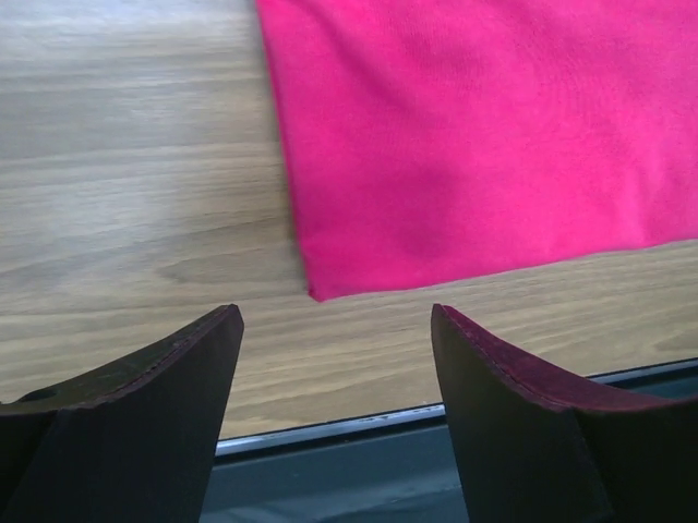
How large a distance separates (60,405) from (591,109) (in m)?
0.230

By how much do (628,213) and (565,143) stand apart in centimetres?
5.7

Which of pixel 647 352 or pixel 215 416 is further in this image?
pixel 647 352

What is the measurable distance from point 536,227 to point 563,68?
0.075 metres

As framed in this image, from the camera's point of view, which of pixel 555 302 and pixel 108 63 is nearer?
pixel 108 63

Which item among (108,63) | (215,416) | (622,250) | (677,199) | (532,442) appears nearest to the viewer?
(532,442)

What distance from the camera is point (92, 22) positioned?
0.494 feet

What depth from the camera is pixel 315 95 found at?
0.169m

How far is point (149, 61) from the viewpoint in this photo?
0.522ft

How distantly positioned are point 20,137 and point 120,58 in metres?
0.049

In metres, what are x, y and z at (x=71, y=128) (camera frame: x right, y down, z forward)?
(-0.108, -0.054, 0.163)

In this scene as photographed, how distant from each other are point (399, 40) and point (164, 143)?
10.3cm

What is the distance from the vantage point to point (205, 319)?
12.7 centimetres

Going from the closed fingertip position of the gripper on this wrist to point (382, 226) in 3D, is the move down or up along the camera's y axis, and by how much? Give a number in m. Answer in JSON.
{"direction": "up", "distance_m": 0.036}

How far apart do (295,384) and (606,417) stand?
0.674 feet

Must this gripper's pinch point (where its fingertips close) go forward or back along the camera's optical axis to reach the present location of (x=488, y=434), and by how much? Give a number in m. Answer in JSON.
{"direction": "back", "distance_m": 0.056}

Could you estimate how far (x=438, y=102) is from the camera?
0.182m

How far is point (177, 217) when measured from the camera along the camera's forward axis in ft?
0.610

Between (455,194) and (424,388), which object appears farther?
(424,388)

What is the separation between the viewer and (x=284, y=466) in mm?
263

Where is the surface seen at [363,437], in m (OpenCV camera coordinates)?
(0.007, 0.108, 0.271)

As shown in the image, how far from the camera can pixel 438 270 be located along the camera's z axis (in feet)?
0.718

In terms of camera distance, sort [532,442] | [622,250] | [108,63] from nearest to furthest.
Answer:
[532,442] < [108,63] < [622,250]

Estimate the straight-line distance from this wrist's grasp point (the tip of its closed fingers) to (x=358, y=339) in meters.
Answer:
0.090

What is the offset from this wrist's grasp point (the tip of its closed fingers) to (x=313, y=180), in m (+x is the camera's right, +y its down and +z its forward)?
(-0.011, -0.054, 0.037)

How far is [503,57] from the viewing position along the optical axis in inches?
7.09

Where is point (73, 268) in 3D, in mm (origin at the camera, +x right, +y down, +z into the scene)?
(-122, 0, 186)
